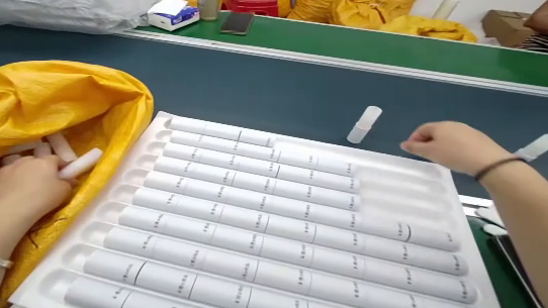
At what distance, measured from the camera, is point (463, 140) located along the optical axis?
14.72 inches

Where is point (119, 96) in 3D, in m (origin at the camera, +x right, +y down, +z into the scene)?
(-0.220, -0.106, 0.422)

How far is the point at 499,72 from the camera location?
1224mm

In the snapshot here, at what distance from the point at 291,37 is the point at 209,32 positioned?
23.5 cm

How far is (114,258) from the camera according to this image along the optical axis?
33.1 cm

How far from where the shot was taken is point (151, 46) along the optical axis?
30.29 inches

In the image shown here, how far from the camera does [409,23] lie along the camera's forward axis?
4.133 ft

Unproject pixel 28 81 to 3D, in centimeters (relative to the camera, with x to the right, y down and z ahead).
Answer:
(-29.3, -11.1, 33.7)

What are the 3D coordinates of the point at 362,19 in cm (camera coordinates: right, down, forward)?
(53.4, -105.9, 177.0)

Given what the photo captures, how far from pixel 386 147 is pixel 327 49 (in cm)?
45.1

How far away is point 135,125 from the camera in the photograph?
39.2cm

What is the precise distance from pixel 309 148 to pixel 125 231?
262mm

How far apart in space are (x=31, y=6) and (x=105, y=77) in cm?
44.8

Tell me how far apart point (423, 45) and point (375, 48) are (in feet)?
0.645

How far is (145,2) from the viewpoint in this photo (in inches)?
28.18

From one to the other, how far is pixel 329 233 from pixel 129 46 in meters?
0.765

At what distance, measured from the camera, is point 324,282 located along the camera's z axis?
35.0cm

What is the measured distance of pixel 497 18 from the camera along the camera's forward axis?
2.254m
